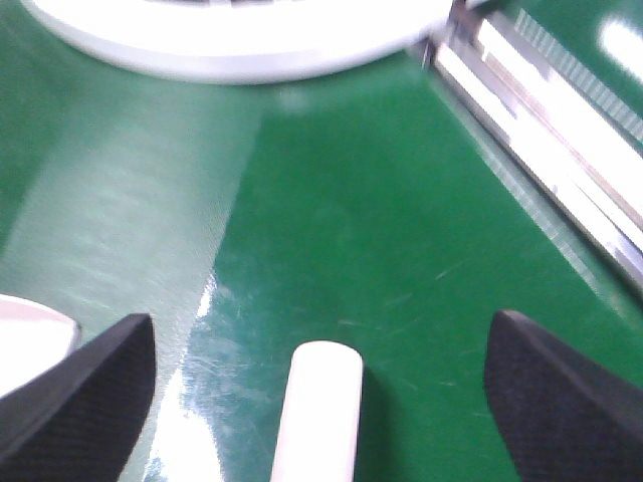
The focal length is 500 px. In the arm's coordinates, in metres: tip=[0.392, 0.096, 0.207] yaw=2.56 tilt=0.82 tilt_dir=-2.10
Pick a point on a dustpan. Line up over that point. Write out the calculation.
Dustpan: pixel (30, 336)
Where the gripper would land: (329, 409)
Offset right in the picture ~ -0.199 m
Offset up in the picture ~ 0.051 m
Picture right, in the arm's axes = (cos(yaw), sin(yaw)) = (cos(2.56), sin(2.56)) = (-0.836, 0.549)
Picture up, in the arm's axes = (-sin(yaw), cos(yaw)) = (-0.549, -0.836)
Move = offset right * picture right + offset up * picture up = -0.199 * (-0.836, 0.549) + 0.051 * (-0.549, -0.836) = (0.138, -0.152) m
Goal = tip + move = (0.392, 0.096) + (0.138, -0.152) = (0.530, -0.056) m
Distance to move = sqrt(0.138**2 + (-0.152)**2) = 0.205 m
Lined up to begin with (within 0.02 m)? 0.205 >= 0.02, so no
